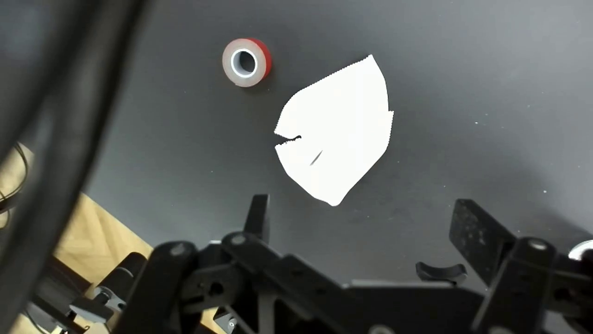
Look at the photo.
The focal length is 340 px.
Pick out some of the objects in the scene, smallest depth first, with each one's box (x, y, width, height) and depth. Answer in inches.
1. red tape roll: [222, 38, 50, 49], 15.3 in
2. white paper piece: [275, 55, 118, 151], 16.3 in
3. black curved plastic part: [416, 262, 51, 23], 18.6 in

